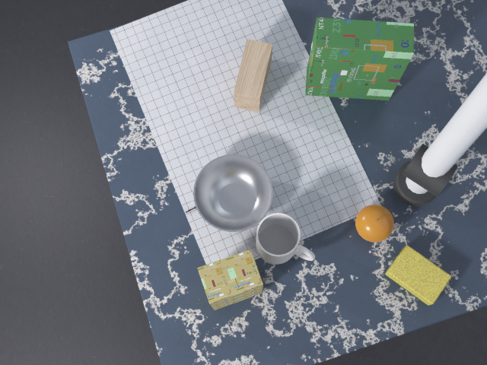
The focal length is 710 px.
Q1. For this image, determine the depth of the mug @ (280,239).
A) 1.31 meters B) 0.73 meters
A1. A)

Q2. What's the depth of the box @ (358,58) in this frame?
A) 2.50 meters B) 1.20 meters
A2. B)

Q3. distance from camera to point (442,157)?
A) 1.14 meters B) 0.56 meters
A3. A)

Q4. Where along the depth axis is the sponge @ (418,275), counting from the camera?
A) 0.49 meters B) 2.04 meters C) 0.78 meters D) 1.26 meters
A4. D)

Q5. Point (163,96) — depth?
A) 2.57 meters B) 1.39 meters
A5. B)

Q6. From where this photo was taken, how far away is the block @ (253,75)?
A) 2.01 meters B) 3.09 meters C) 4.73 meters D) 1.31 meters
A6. D)

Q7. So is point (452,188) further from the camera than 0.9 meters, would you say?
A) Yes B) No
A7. A)

